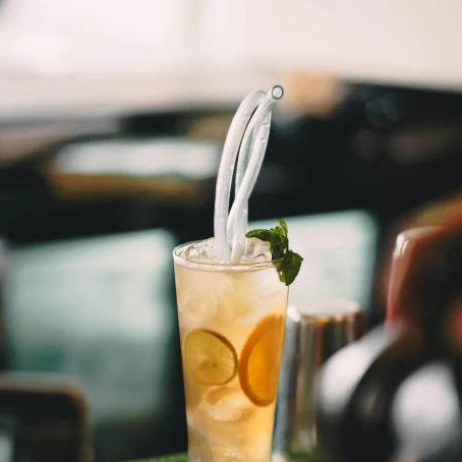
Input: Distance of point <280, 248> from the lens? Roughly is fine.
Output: 0.85 m.
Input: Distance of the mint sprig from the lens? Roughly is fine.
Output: 0.85 m.
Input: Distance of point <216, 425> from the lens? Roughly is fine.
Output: 0.86 m.
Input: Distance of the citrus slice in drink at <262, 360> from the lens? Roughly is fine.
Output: 0.86 m.
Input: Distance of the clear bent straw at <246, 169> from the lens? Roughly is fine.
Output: 0.84 m.
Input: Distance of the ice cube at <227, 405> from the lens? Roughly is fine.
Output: 0.86 m.
